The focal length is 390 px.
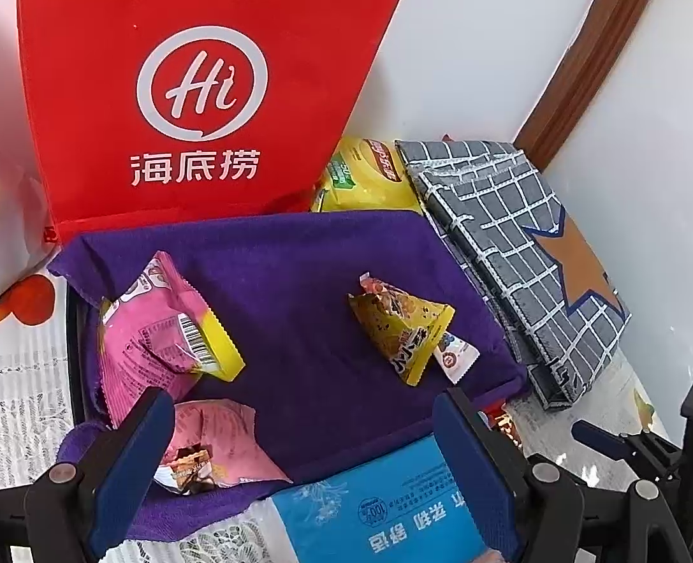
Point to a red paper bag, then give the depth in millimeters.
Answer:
[196,76], 202 millimeters

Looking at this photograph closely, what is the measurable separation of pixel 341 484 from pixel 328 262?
21.0 centimetres

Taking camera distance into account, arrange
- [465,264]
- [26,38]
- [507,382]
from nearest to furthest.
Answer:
[26,38], [507,382], [465,264]

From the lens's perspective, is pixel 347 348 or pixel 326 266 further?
pixel 326 266

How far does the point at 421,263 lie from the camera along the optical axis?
1.250 feet

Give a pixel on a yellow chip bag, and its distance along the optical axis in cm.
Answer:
[365,171], 40.3 cm

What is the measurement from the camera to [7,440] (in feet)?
0.550

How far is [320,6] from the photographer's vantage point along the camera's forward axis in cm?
19.3

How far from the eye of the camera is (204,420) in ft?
0.580

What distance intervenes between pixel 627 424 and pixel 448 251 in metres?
0.320

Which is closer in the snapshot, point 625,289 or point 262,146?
point 262,146

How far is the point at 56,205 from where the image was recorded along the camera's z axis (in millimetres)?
221

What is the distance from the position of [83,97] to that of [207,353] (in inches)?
6.80

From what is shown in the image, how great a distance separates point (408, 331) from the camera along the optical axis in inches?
11.26

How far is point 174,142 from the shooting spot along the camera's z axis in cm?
23.4

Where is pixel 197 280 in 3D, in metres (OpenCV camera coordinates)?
(-0.118, -0.001, 0.298)

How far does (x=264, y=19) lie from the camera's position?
18.9 centimetres

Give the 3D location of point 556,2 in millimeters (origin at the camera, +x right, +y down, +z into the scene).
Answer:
(313, -395, 393)

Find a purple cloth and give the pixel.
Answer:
(311,280)

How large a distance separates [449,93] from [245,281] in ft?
1.228
